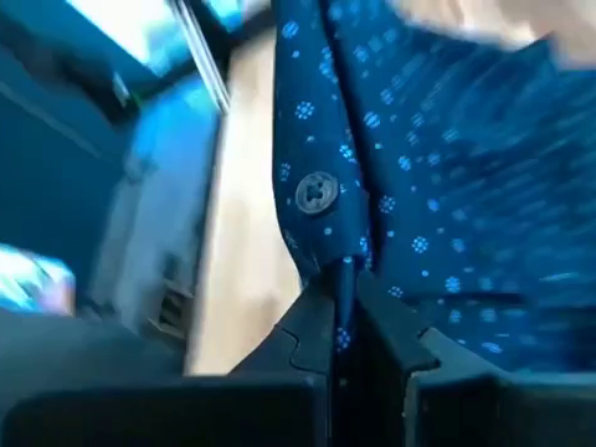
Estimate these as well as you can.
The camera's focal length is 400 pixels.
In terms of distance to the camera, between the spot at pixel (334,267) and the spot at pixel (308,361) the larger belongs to the spot at pixel (334,267).
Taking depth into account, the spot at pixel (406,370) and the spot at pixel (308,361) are 15 millimetres apart.
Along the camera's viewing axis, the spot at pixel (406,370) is 60 millimetres out.
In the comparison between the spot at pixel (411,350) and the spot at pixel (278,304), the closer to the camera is the spot at pixel (411,350).
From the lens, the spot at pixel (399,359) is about 63 millimetres away.
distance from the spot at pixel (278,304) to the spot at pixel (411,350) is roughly 295 millimetres
